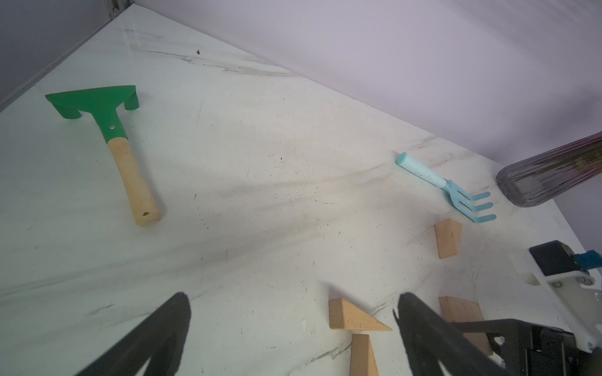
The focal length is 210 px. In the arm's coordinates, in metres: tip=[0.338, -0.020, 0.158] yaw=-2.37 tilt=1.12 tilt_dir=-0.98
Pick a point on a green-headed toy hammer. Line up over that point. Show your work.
Green-headed toy hammer: at (108, 130)
Spot straight below the gripper: (244, 326)
Offset right in the image ≈ -0.165 m
Offset up in the image ≈ 0.152 m
Image right, in the arm's axes = (cos(yaw), sin(yaw)) = (cos(-2.37), sin(-2.37)) = (-0.717, -0.697)
Image up, in the arm's axes = (-sin(yaw), cos(yaw)) = (0.697, -0.717)
Move = offset right × image right + offset up × image up = -0.165 × (-0.717, -0.697) + 0.152 × (0.697, -0.717) = (0.224, 0.006) m
New position = tip + move = (0.338, -0.020) + (0.224, 0.006) = (0.562, -0.014) m
Length of the move = √(0.224² + 0.006²) = 0.224 m
Lined up before the move (within 0.02 m)? 0.224 ≥ 0.02, so no
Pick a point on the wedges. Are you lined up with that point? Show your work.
Wedges: at (353, 318)
Spot straight below the gripper: (244, 326)
Offset right in the image ≈ 0.105 m
Offset up in the image ≈ 0.006 m
Image right, in the arm's axes = (cos(yaw), sin(yaw)) = (cos(-2.37), sin(-2.37)) = (-0.717, -0.697)
Image up, in the arm's axes = (-sin(yaw), cos(yaw)) = (0.697, -0.717)
Move = offset right × image right + offset up × image up = 0.105 × (-0.717, -0.697) + 0.006 × (0.697, -0.717) = (-0.071, -0.077) m
New position = tip + move = (0.338, -0.020) + (-0.071, -0.077) = (0.267, -0.097) m
Length of the move = √((-0.071)² + (-0.077)²) = 0.105 m
Lined up (within 0.02 m)? 0.105 ≥ 0.02, so no
